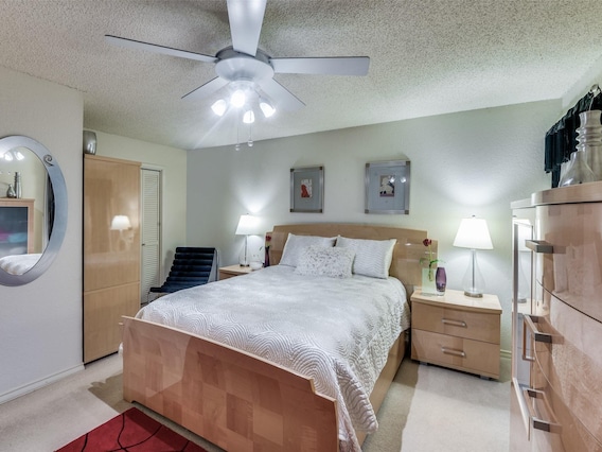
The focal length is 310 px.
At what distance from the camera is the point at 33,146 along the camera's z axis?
232 centimetres

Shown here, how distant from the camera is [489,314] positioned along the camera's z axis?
2609 millimetres

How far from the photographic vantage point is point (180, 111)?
10.2ft

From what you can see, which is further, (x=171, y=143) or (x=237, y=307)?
(x=171, y=143)

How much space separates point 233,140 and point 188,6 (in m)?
2.85

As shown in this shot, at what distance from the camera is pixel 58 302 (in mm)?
2508

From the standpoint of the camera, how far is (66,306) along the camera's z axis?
2.57m

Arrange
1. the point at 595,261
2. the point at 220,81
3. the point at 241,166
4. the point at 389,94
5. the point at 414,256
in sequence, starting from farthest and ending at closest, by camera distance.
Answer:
1. the point at 241,166
2. the point at 414,256
3. the point at 389,94
4. the point at 220,81
5. the point at 595,261

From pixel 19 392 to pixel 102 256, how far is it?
118cm

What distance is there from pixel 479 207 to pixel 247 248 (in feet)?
9.55

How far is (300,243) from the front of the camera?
3575mm

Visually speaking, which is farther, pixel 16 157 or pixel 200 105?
pixel 200 105

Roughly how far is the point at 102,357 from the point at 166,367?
153 centimetres

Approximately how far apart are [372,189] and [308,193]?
81cm

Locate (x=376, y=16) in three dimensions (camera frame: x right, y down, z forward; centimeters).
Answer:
(39, -110, 165)

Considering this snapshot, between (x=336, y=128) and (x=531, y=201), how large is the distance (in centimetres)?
287

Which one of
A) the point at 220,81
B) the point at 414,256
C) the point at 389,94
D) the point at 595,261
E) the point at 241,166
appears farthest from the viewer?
the point at 241,166

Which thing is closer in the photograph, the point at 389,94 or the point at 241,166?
the point at 389,94

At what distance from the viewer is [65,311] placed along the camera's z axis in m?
2.56

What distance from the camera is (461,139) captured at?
3.15 meters

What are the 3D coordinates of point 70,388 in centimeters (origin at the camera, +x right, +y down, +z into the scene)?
(-181, 128, 236)

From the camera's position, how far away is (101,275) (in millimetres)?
2878

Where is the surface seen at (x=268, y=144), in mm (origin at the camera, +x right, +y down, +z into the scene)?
(-450, -1113, 4243)
